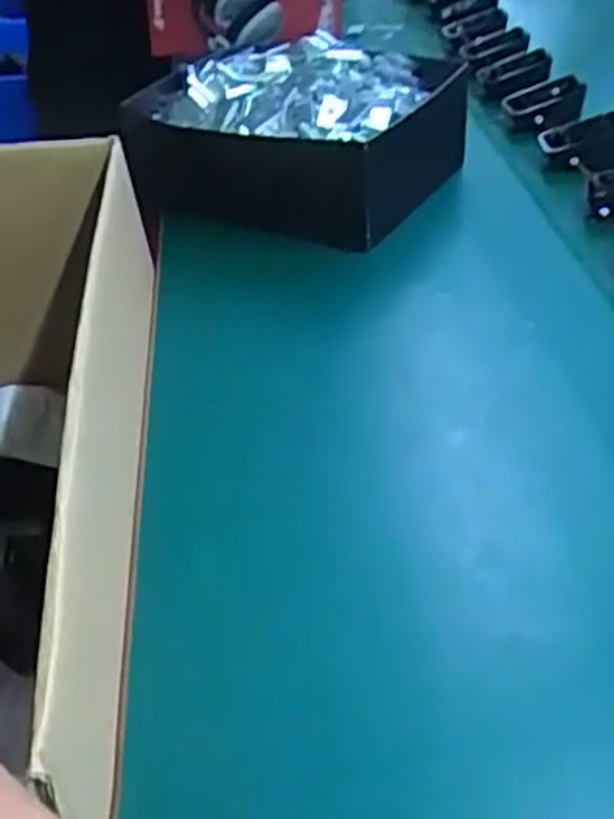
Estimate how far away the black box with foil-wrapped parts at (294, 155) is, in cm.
74.4
